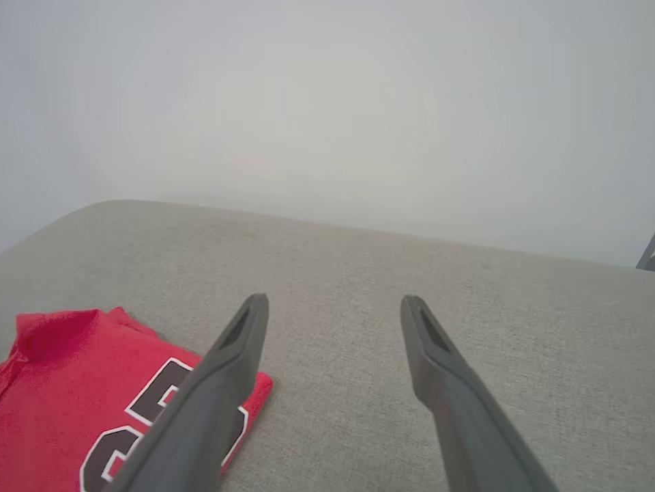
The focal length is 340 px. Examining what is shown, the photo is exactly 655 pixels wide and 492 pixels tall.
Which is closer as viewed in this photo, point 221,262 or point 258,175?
point 221,262

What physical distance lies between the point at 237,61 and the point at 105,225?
357mm

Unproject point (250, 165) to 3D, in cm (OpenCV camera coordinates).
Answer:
(-15.5, -16.0, 67.2)

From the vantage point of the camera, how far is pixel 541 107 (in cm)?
45.4

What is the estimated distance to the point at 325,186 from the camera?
0.64 m

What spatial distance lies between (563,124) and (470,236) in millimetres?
219

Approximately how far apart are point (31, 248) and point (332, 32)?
1.923 ft

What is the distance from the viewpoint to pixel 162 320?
34.7 centimetres

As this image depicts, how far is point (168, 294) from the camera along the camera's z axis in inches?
15.02

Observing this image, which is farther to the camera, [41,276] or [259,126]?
[259,126]

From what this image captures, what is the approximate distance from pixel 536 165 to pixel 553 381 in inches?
14.32

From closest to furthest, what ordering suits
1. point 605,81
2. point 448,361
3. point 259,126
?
point 448,361
point 605,81
point 259,126

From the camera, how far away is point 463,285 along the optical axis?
34.6cm

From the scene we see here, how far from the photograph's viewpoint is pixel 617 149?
44.9cm

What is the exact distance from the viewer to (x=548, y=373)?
25.5 cm

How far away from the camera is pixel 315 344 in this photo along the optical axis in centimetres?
29.7

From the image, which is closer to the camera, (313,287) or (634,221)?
(313,287)

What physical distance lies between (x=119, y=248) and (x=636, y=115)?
0.73 metres

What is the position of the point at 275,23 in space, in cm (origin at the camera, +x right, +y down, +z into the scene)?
(-7.9, -33.7, 50.3)

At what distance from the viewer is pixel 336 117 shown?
560mm

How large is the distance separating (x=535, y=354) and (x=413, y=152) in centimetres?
37.2

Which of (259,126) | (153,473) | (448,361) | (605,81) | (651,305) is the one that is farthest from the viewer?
(259,126)

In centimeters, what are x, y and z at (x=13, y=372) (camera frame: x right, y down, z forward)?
(-25.0, 10.1, 25.9)
